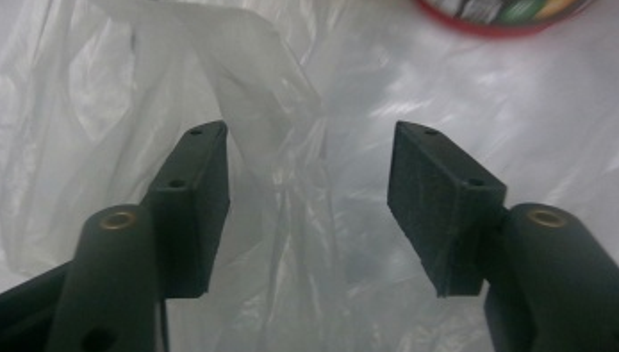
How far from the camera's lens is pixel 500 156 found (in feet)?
0.386

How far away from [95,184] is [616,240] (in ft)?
0.555

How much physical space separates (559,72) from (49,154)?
182 millimetres

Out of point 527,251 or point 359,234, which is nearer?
point 527,251

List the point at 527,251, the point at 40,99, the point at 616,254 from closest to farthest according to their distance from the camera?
the point at 527,251 < the point at 616,254 < the point at 40,99

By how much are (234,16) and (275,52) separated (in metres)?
0.024

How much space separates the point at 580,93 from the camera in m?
0.118

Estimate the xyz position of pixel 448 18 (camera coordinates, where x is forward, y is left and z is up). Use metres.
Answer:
(0.120, -0.043, 0.048)

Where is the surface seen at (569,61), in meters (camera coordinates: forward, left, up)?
(0.121, -0.079, 0.035)

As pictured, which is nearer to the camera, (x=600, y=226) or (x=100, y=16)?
(x=600, y=226)

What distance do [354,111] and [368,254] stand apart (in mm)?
46

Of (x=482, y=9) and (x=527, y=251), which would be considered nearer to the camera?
(x=527, y=251)

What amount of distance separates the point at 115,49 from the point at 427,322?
158 millimetres

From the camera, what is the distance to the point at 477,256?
78 millimetres

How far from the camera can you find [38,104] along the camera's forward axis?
15.5 cm

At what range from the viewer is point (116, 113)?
0.153 meters

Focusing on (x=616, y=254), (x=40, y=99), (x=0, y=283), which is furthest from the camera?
(x=40, y=99)

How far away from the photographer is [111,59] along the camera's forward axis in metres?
0.158

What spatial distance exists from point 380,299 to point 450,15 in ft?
0.286

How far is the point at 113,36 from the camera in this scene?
0.524 feet

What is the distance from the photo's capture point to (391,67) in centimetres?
12.9

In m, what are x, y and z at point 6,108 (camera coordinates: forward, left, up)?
(0.157, 0.131, 0.029)

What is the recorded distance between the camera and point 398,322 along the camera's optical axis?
0.112 meters
